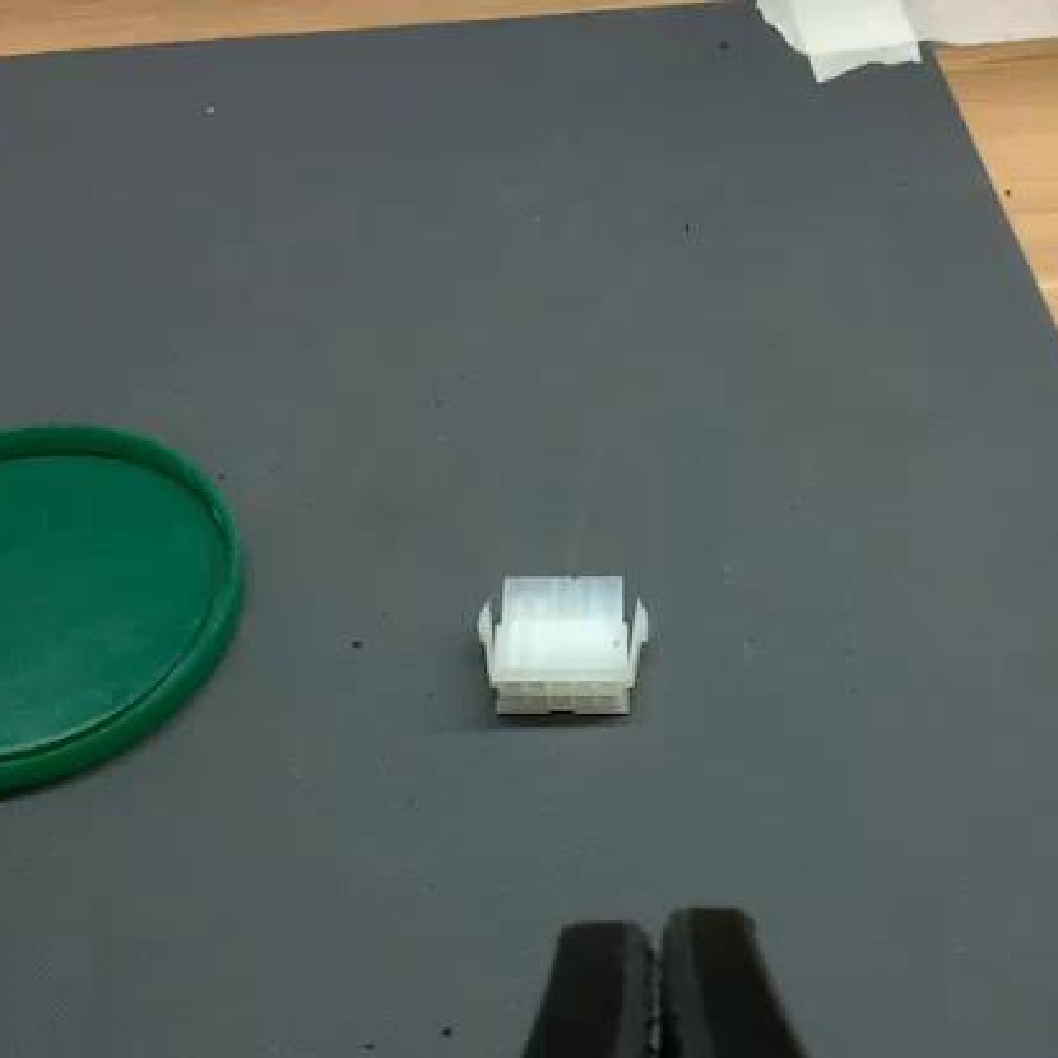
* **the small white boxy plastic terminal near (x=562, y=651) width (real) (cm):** 3.1
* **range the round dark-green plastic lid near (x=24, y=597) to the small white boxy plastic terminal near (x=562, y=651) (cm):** 10.8
